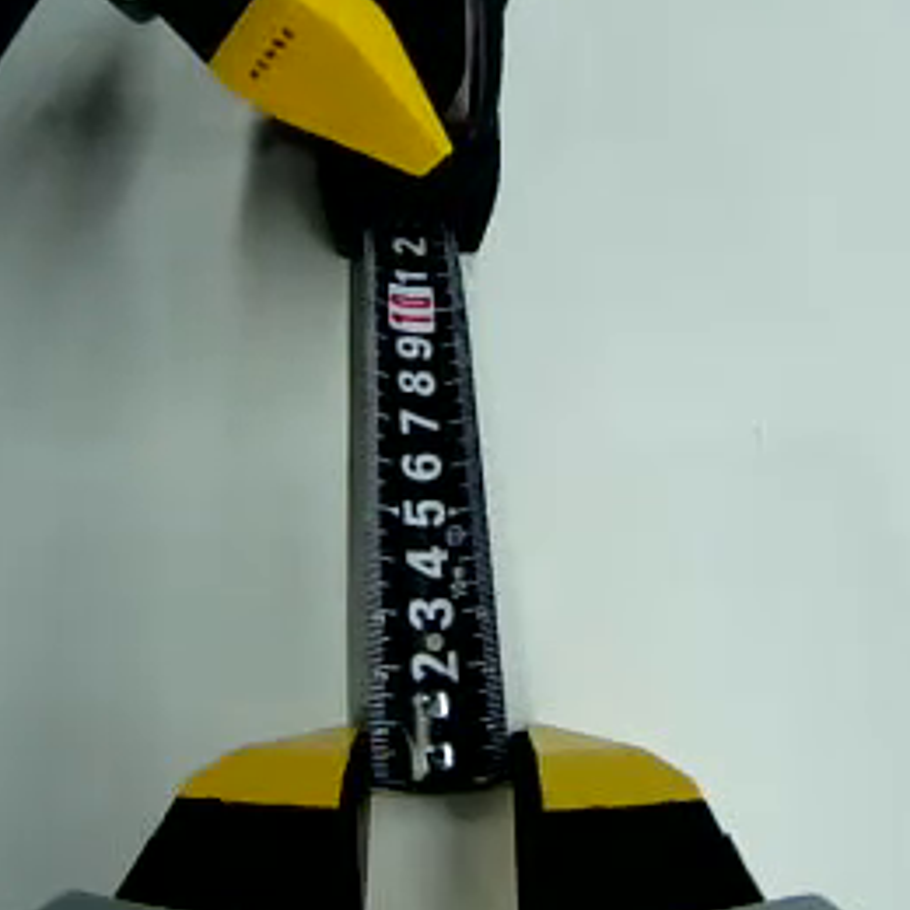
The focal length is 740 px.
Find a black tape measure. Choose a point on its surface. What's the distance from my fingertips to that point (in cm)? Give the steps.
Where the fingertips would meet: pixel (441, 723), depth ≈ 12.5 cm
Black tape measure: pixel (432, 663), depth ≈ 12.0 cm
Ahead = object depth - fingertip depth = 12.0 - 12.5 = -0.5 cm
Right of the fingertips ≈ -0.2 cm
Down from the fingertips ≈ -1.5 cm
Total distance = sqrt(ahead^2 + right^2 + down^2) = sqrt((-0.5)^2 + (-0.2)^2 + (-1.5)^2) = 1.6 cm
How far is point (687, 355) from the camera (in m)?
0.169
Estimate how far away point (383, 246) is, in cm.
17.2
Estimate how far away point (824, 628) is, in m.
0.132
